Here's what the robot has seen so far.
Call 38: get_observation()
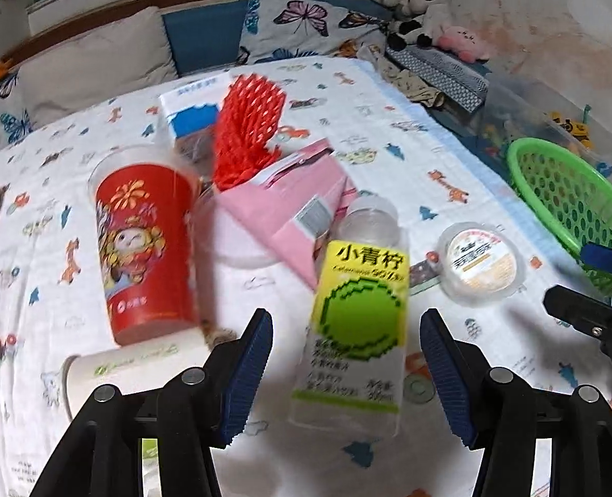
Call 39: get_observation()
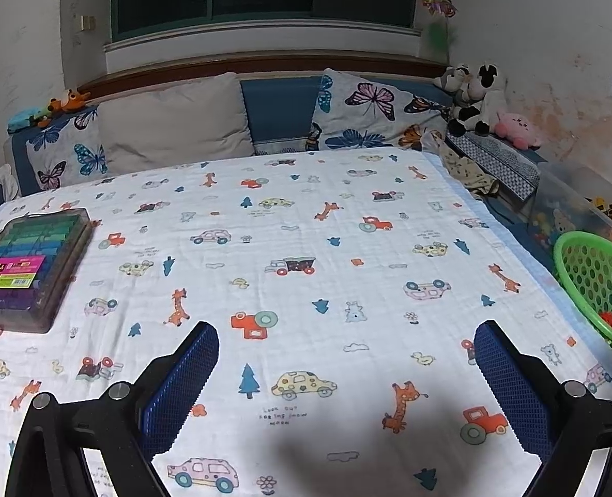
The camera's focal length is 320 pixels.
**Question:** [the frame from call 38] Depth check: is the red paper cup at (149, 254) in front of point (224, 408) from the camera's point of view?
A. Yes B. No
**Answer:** B

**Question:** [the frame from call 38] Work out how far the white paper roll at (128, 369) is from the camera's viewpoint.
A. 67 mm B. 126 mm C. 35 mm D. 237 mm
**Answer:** B

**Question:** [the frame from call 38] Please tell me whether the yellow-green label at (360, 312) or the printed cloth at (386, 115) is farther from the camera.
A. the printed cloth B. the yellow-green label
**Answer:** A

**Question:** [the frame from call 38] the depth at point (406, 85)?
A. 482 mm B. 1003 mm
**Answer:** B

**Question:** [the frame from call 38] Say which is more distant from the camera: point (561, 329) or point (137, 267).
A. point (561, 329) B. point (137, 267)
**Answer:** A

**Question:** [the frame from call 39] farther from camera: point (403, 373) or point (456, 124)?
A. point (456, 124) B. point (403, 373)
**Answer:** A

